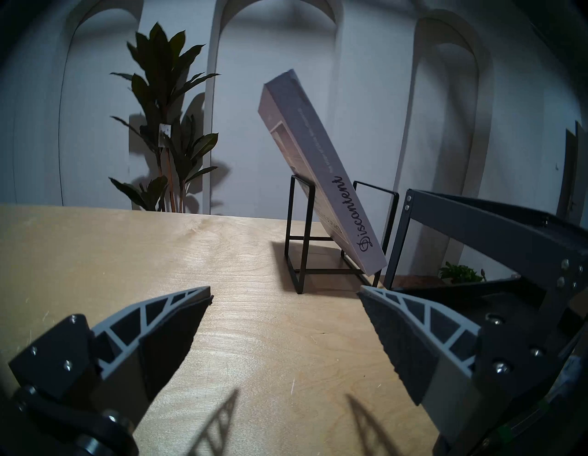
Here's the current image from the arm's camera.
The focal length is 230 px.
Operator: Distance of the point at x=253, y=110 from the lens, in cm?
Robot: 147.9 cm
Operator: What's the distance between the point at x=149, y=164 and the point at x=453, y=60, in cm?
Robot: 241.8 cm
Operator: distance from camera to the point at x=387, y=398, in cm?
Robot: 15.8 cm
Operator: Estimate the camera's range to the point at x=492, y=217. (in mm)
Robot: 276 mm
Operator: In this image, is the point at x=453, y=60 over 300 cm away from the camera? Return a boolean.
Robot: False
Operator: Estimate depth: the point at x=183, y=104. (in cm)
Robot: 125.6 cm
